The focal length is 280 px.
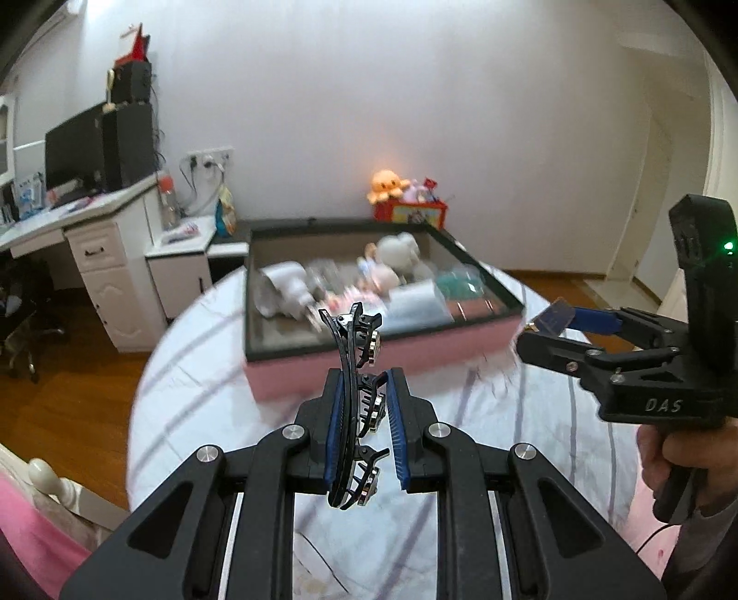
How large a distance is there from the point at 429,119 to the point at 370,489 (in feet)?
5.117

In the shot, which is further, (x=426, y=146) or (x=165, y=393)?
(x=426, y=146)

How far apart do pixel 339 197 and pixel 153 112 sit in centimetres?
109.1

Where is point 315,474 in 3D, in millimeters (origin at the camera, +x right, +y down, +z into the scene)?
(-12, 44, 64)

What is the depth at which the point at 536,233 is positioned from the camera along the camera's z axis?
70.47 inches

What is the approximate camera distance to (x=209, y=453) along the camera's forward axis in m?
0.063

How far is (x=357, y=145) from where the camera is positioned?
49.13 inches

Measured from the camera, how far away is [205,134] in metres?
1.029

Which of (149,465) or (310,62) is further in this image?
(310,62)

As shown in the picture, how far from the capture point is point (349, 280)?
377mm

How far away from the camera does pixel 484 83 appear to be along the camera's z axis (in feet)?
3.625

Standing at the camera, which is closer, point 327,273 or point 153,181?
point 327,273

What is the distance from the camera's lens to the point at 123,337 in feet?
3.205

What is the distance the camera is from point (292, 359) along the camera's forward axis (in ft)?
0.673

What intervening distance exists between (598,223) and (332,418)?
2923mm

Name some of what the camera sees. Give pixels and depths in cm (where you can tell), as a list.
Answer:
- red toy box (411, 213): 129.4 cm
- black hair clip (358, 406)
- white desk (102, 222)

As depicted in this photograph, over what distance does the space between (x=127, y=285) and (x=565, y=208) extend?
272.8 centimetres

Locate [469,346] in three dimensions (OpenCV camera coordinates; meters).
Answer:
(0.107, 0.043, 0.268)
